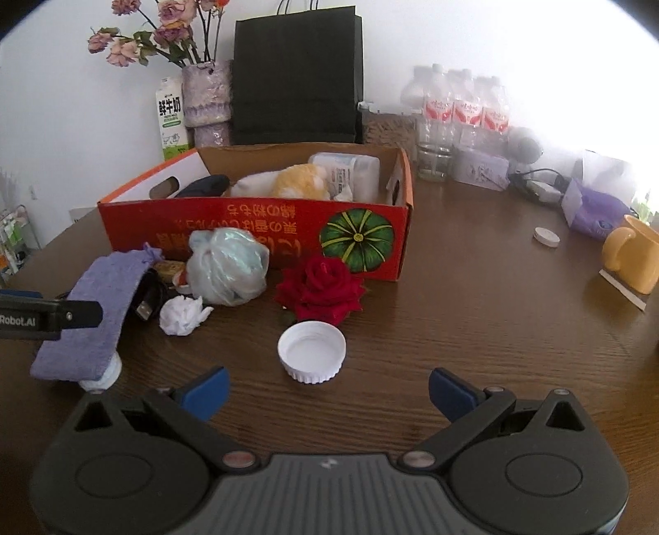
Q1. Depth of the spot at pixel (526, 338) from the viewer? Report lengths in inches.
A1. 8.2 in.

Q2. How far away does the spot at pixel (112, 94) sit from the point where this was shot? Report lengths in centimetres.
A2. 61.5 cm.

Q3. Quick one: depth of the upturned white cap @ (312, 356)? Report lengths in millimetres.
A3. 185 mm.

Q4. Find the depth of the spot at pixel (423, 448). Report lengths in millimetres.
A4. 60 mm.

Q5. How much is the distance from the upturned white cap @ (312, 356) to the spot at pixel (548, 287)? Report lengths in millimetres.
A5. 255 mm.

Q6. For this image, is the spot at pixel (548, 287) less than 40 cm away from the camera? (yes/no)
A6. Yes.

